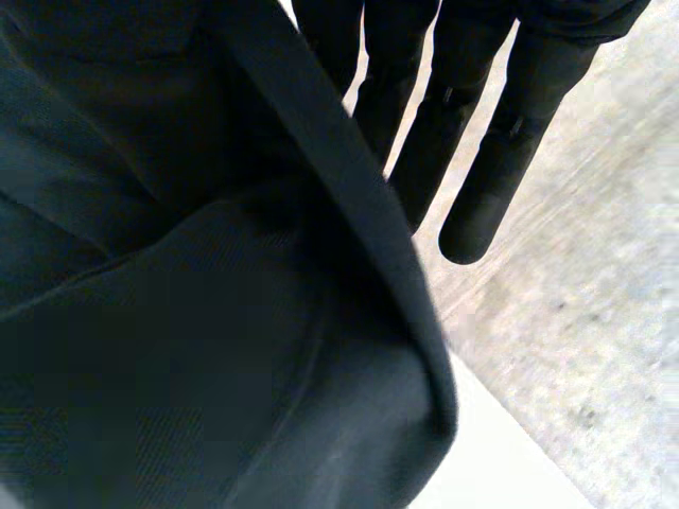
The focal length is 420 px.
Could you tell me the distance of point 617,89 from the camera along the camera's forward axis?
0.56 meters

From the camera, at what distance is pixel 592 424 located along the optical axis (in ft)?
1.66

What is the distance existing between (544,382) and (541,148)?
32.0cm

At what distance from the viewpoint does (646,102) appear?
0.54 metres

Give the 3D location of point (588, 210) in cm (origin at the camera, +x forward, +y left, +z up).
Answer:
(54.8, -33.3, 5.4)

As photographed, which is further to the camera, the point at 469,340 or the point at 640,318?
the point at 469,340

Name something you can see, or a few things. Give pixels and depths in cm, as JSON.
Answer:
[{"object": "grey concrete wall", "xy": [601, 308], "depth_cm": 52.2}]

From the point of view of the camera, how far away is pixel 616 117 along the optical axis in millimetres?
551

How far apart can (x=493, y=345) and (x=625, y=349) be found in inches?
5.99

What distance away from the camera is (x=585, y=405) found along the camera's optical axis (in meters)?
0.51

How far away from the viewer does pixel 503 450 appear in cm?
40.8

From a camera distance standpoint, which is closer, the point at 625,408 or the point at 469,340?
the point at 625,408

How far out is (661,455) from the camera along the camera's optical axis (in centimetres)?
46.9

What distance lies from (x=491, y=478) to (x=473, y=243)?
0.29 metres

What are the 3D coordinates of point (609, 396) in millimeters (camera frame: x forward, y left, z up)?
(501, -331, -176)

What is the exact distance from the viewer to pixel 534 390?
0.54 meters

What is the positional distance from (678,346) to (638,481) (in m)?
0.16
